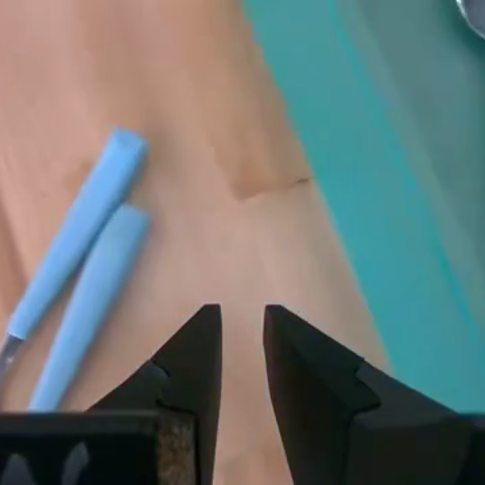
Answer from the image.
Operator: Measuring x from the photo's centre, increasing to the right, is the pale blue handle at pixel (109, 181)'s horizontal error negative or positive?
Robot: Negative
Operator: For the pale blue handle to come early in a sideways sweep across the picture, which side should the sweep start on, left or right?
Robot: Left
